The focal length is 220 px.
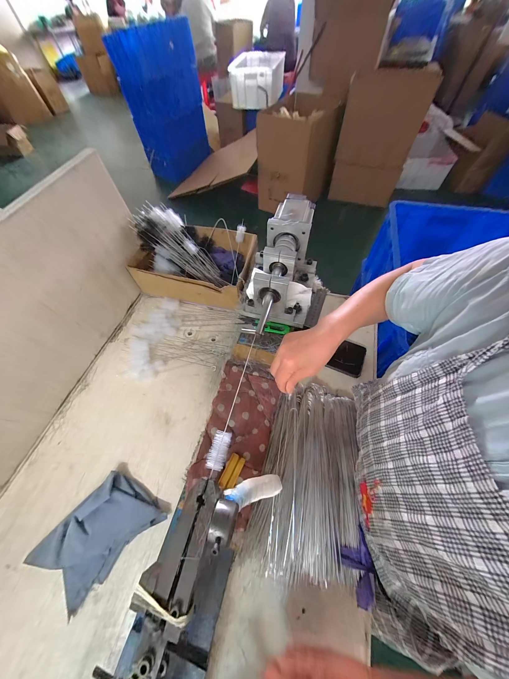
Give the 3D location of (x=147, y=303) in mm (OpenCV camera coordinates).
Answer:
(-282, -95, 576)

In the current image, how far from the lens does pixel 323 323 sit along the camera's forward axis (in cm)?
34.1

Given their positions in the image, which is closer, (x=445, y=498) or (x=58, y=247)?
(x=445, y=498)

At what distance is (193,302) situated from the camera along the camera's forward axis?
0.574m

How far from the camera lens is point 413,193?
2.097m

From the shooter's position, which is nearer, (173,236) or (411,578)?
(411,578)

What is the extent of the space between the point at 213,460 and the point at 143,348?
1.070 ft

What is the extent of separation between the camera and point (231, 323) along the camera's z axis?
1.782 ft

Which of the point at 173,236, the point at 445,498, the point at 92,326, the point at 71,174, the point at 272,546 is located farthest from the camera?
the point at 173,236

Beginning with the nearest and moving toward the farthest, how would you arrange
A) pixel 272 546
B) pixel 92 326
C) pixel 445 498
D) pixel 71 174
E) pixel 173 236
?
pixel 445 498 < pixel 272 546 < pixel 71 174 < pixel 92 326 < pixel 173 236

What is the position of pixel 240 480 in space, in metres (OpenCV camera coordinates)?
(-0.021, 0.213, 0.329)

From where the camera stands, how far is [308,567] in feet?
1.000

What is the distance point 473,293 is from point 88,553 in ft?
1.973

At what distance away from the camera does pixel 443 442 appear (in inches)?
7.52

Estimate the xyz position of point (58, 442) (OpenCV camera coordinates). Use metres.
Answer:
(-0.374, 0.197, 0.417)

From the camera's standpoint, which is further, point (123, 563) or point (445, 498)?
point (123, 563)

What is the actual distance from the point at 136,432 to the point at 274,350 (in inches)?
12.34

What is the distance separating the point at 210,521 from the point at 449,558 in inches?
7.97

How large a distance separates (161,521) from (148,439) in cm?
13.2

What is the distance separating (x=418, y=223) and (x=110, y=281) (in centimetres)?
100.4

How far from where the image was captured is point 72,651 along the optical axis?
288 mm

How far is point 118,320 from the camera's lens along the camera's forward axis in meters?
0.541

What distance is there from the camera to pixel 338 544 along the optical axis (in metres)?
0.316
